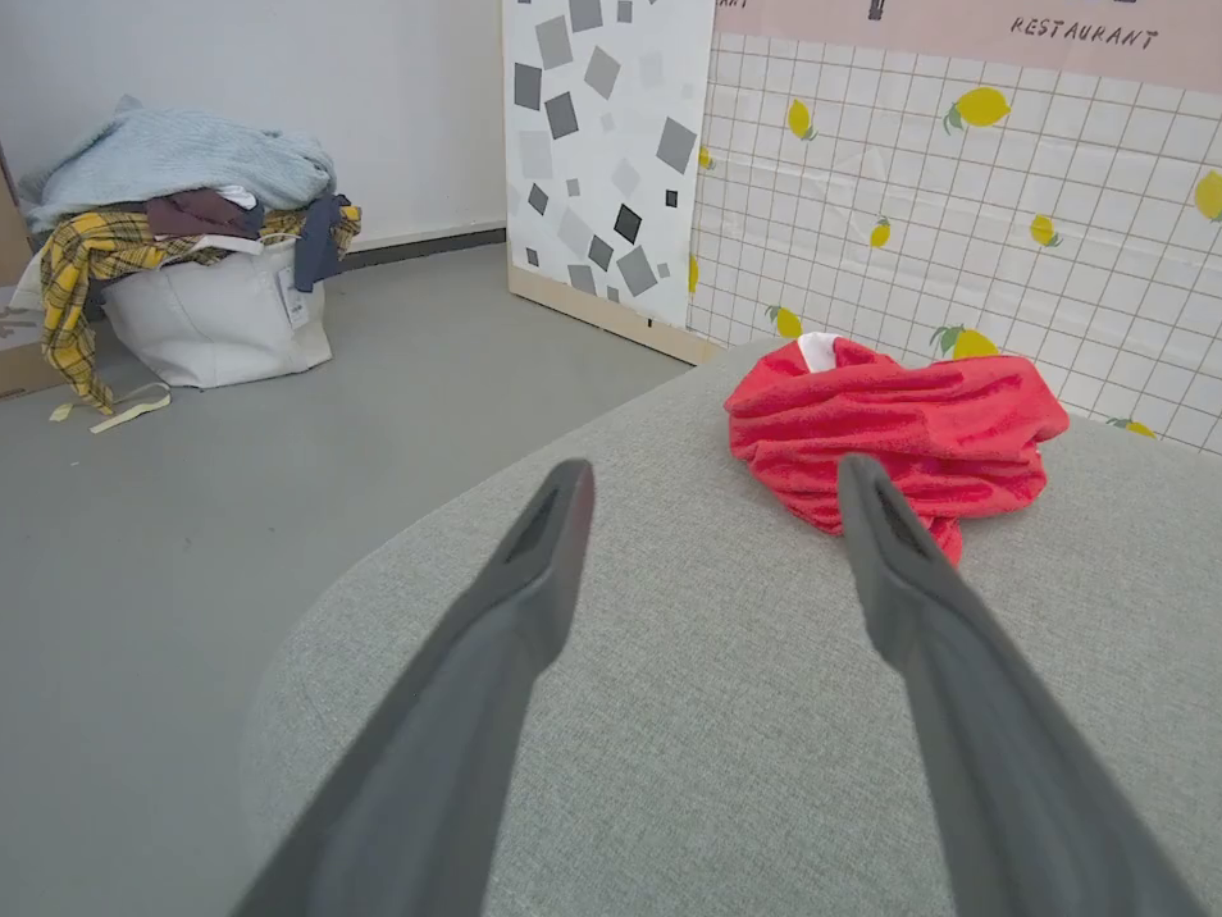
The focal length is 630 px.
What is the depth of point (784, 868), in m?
0.200
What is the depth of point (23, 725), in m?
0.586
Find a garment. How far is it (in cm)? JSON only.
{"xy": [902, 432], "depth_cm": 30.1}
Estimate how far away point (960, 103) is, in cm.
87.1
